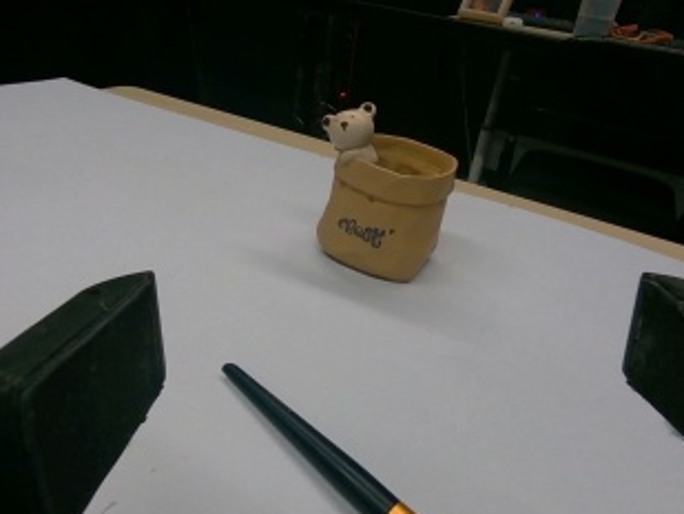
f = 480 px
(1) What's the depth to point (501, 47)?
Solution: About 40.9 inches.
(2) Tell me the distance from the camera to point (503, 284).
Solution: Roughly 13.2 inches from the viewpoint.
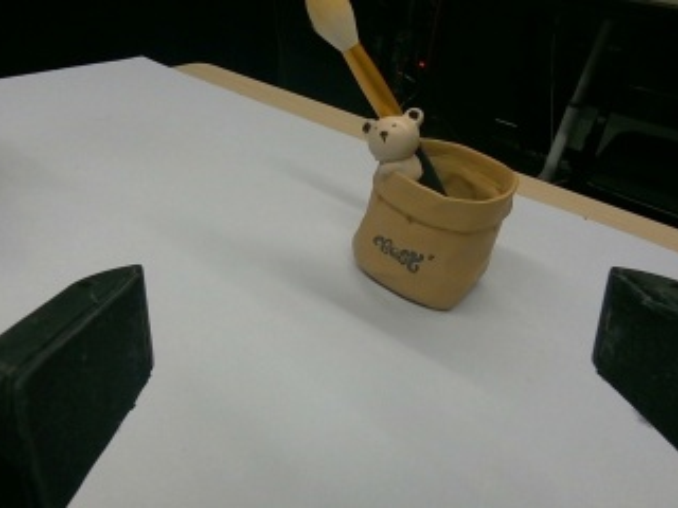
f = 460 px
(3) What's the depth to point (176, 276)?
Solution: About 11.0 inches.
(4) Tell me the distance from the camera to point (477, 193).
Solution: Roughly 11.1 inches from the viewpoint.
